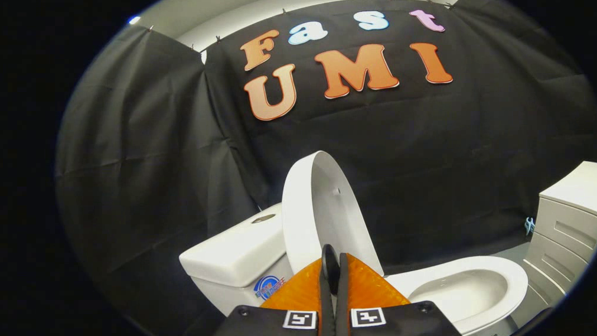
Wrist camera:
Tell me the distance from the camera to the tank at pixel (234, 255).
Approximately 24.9 cm
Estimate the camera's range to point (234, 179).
Approximately 130.4 cm
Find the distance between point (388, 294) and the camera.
Approximately 7.4 cm
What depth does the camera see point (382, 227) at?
Approximately 101.5 cm
